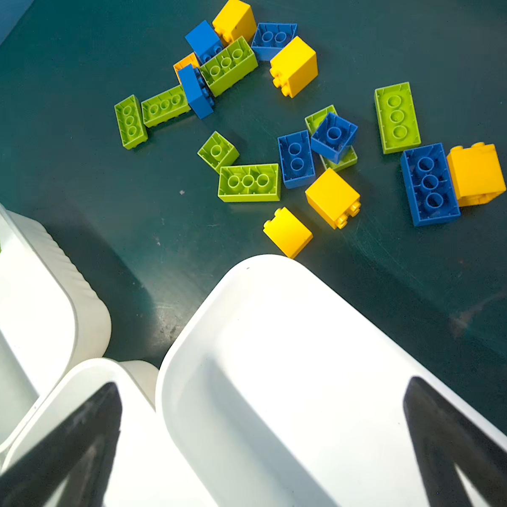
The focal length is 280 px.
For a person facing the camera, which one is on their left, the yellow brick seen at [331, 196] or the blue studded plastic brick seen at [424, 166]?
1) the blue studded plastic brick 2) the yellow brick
1
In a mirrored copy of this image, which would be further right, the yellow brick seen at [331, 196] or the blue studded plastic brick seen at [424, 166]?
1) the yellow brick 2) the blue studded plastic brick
1
